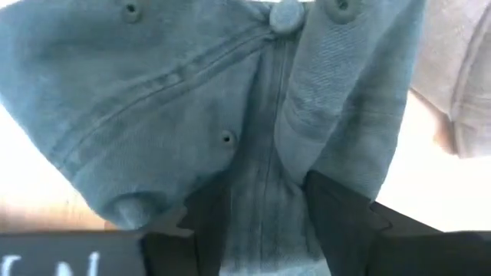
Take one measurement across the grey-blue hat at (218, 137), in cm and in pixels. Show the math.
Physical size ≈ 13.7 cm
Endpoints: (29, 137), (397, 137)
Size in pixels = 397 - 29 = 368 px
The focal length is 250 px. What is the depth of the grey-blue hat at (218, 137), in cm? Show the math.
Distance = focal length × physical size / size in pixels = 250 × 13.7 / 368 = 9.3 cm
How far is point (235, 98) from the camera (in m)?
0.101
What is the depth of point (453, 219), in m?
0.182
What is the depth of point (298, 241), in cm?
10.4
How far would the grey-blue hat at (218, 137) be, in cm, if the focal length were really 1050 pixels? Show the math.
Distance = focal length × physical size / size in pixels = 1050 × 13.7 / 368 = 39.1 cm
